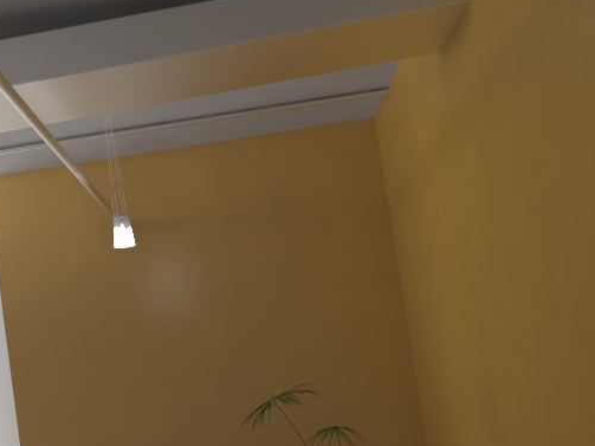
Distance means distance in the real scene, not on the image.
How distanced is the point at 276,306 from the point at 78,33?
4761mm

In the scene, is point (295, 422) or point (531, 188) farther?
point (295, 422)

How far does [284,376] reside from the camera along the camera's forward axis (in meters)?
10.5

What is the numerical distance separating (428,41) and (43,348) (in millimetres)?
5312

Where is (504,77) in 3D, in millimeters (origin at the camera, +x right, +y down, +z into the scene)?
(1124, -789, 5986)

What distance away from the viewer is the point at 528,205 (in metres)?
5.85

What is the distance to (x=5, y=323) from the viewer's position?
10435 mm

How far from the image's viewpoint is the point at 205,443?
33.9 ft

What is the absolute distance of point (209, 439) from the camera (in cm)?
1035

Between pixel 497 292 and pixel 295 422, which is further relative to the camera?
pixel 295 422

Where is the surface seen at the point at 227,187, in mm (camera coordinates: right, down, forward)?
(-714, -360, 10736)

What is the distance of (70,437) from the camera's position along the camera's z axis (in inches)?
405

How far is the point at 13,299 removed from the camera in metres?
10.5

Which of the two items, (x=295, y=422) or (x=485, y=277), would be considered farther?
(x=295, y=422)

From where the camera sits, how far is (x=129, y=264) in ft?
34.7

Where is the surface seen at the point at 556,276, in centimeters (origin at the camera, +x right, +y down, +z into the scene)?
(131, 28, 550)

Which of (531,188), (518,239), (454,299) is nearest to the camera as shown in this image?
(531,188)

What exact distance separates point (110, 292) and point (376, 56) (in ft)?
14.6

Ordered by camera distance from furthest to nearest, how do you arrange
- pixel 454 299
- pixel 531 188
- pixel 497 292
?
pixel 454 299
pixel 497 292
pixel 531 188

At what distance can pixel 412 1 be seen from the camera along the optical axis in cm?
651

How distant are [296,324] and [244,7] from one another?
472 cm

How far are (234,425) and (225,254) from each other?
172 cm

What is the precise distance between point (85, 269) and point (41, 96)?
412 cm
